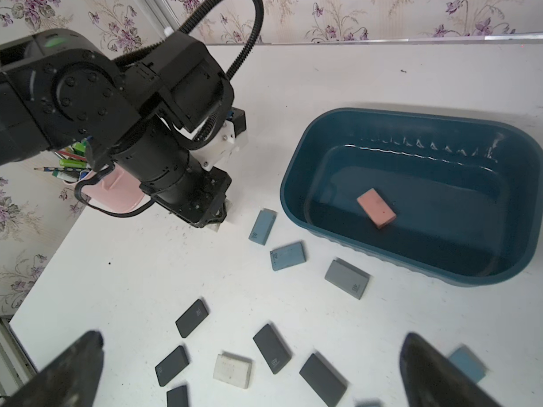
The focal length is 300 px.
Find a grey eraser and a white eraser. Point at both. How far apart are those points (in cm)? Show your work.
Grey eraser: at (350, 278), depth ≈ 34.9 cm
White eraser: at (231, 372), depth ≈ 35.8 cm
Gap in the image plane ≈ 17.6 cm
Depth gap = 35.8 - 34.9 = 0.9 cm
Total distance = √(gap in the image plane² + depth gap²) = √(17.6² + 0.9²) = 17.6 cm
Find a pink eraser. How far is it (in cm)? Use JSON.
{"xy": [373, 204], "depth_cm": 37.3}
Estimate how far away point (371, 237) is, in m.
0.365
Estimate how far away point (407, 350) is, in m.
0.090
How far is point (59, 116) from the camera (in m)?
0.204
